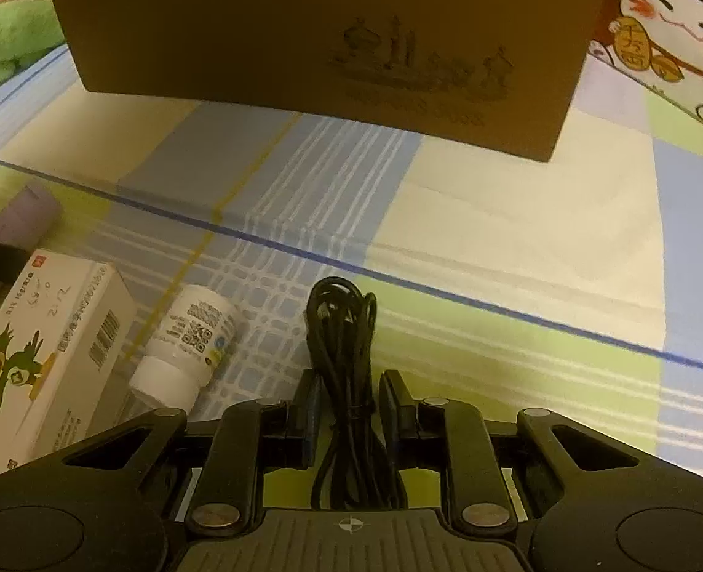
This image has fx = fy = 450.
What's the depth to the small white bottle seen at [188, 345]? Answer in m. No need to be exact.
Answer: 0.16m
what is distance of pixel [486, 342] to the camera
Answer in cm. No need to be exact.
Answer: 18cm
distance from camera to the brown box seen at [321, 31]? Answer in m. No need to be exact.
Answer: 0.21m
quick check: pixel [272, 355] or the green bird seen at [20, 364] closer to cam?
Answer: the green bird seen at [20, 364]
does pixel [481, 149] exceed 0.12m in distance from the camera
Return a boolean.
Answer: true
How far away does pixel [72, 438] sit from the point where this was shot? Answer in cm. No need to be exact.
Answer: 12cm
